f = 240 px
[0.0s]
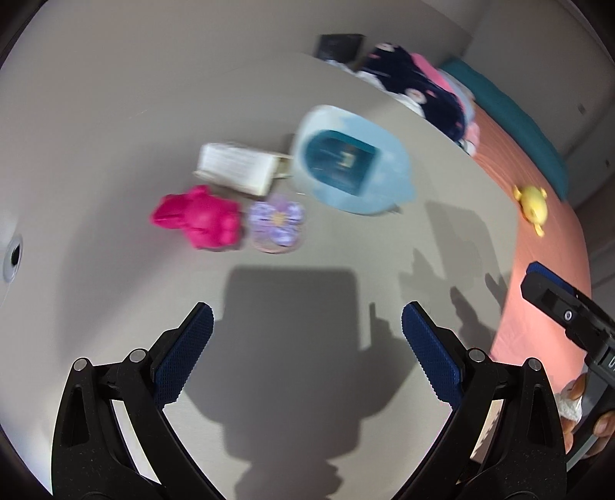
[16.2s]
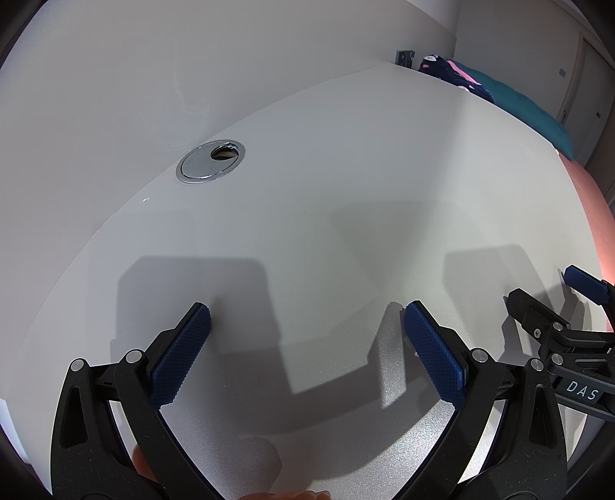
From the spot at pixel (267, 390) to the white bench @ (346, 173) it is 6 in.
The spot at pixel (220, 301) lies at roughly 4 in from the camera.
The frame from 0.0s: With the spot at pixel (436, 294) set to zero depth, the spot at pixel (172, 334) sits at -4 in.
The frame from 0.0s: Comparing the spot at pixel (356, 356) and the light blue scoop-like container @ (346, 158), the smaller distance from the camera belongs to the spot at pixel (356, 356).
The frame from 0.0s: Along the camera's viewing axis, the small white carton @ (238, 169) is 7 in out.
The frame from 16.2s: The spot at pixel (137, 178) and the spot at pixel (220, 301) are 6 in apart.
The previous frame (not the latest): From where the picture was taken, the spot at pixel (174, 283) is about 6 in away.
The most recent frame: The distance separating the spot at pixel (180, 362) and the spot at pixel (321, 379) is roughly 2 in.
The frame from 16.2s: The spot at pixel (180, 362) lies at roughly 3 in from the camera.
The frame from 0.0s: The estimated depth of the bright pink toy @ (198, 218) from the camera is 5 in.
